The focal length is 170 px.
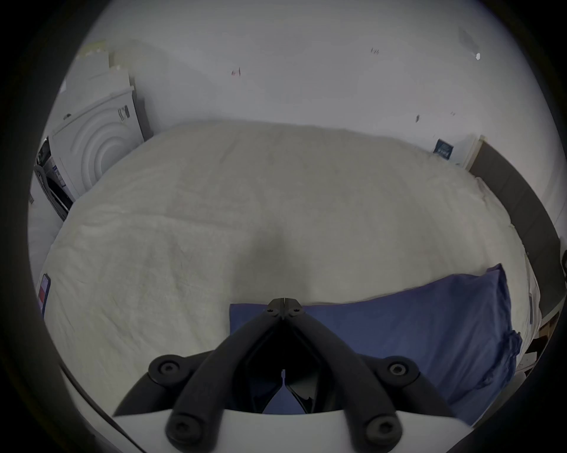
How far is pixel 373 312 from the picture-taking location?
173mm

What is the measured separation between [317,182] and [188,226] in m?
0.262

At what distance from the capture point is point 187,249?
21.7 centimetres

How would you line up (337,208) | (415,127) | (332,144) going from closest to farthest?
(337,208) < (332,144) < (415,127)

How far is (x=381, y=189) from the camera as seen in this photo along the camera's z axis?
346 mm

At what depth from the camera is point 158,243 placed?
218 millimetres

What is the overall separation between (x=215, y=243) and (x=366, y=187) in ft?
1.069

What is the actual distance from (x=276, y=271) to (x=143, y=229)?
0.248 m

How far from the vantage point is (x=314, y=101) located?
0.653m

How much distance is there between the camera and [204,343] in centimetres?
14.4

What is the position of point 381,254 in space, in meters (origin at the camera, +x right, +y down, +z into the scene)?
(0.150, 0.043, 0.229)

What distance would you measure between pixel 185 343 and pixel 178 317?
0.110 feet

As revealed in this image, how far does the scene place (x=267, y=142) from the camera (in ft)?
1.592

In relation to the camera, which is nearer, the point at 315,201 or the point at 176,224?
the point at 176,224

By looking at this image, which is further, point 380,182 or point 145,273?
point 380,182

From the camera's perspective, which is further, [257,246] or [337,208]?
[337,208]

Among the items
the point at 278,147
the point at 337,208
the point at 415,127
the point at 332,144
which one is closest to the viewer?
the point at 337,208

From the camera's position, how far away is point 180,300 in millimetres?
171

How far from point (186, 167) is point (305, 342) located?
44.2cm

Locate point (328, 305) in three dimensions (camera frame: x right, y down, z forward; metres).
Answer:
(0.053, 0.093, 0.181)

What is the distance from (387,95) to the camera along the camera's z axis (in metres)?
0.560

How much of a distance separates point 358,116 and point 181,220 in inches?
35.13

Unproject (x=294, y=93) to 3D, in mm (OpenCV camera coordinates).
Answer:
(52, -635, 631)
